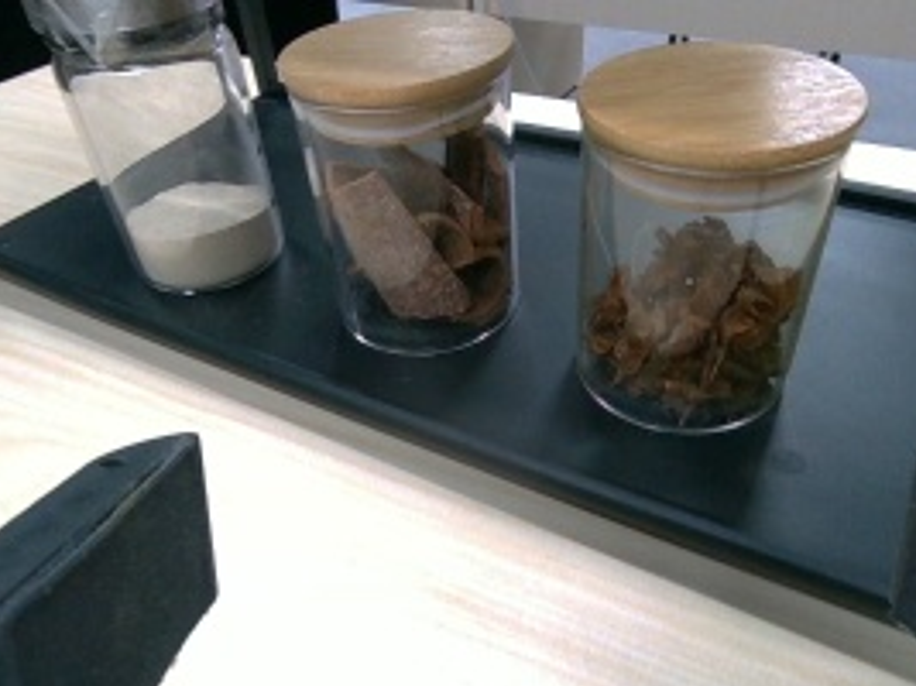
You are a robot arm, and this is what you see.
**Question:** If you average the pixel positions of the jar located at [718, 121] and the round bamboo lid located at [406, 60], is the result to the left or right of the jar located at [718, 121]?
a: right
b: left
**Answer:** b

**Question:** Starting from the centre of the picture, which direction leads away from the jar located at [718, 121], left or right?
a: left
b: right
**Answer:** a

